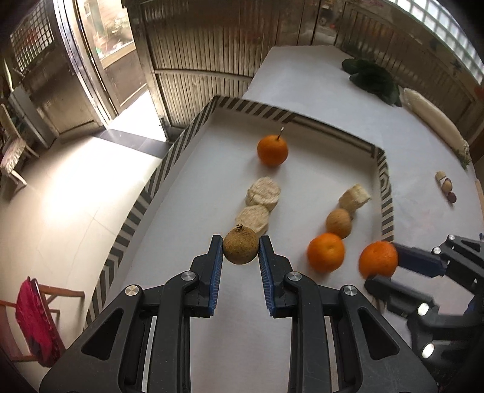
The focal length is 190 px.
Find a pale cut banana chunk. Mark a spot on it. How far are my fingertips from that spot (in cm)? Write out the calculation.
Where the fingertips would meet: pixel (239, 246), depth ≈ 13.1 cm
Pale cut banana chunk: pixel (264, 193), depth ≈ 16.2 cm
Forward = object depth − fingertip depth = 16.2 − 13.1 = 3.1 cm
Right of the fingertips ≈ 2.2 cm
Down from the fingertips ≈ -3.9 cm
Straight-line distance = √(forward² + right² + down²) = √(3.1² + 2.2² + (-3.9)²) = 5.4 cm
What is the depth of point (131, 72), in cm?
129.8
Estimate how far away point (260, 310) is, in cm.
13.3
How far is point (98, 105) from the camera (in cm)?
114.3
